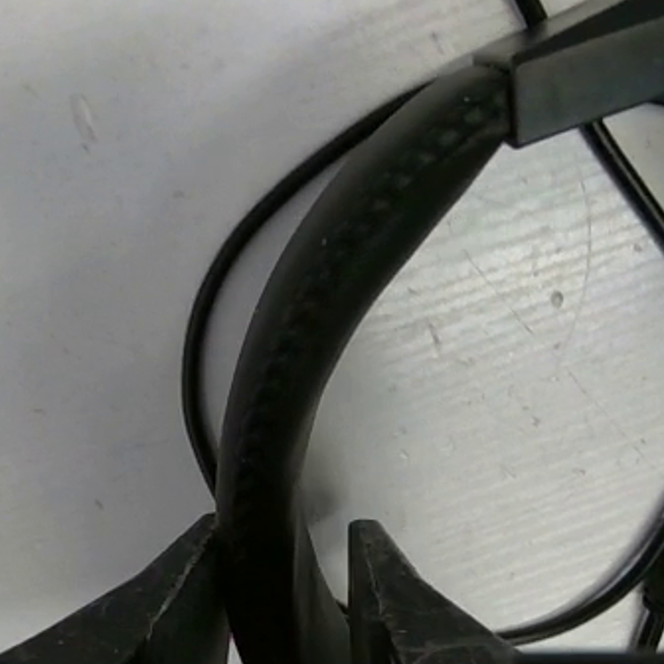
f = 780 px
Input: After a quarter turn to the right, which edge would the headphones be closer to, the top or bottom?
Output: Bottom.
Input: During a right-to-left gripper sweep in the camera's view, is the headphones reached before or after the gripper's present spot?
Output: Before.
